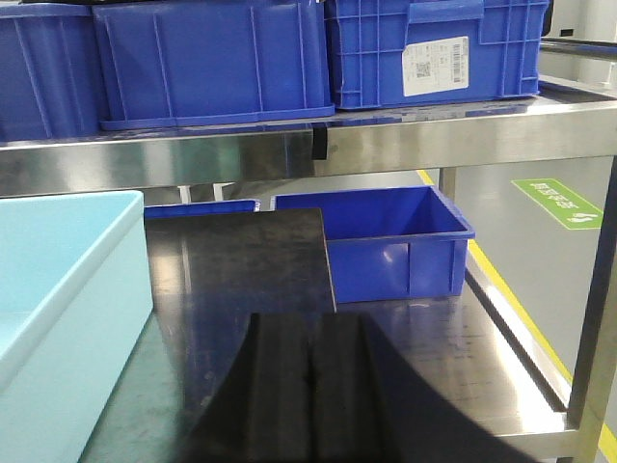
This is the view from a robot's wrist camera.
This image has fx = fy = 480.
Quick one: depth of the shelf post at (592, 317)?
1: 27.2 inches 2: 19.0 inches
1
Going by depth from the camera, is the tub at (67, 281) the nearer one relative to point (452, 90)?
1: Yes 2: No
1
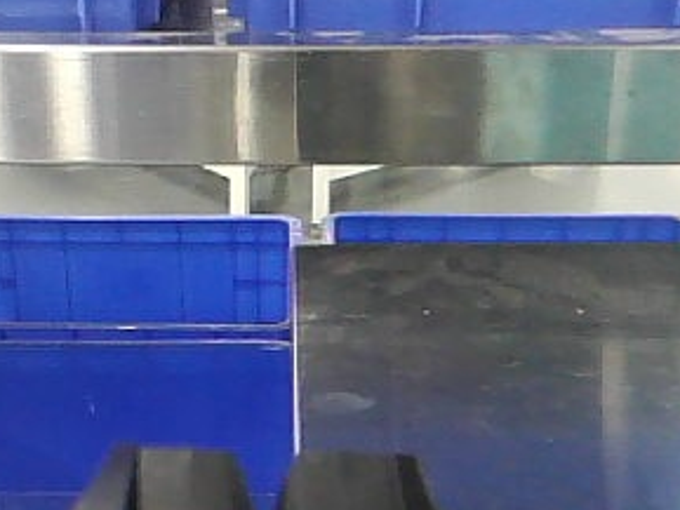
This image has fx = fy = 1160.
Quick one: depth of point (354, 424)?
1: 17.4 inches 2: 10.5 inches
1
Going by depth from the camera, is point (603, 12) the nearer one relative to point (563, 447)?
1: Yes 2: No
2
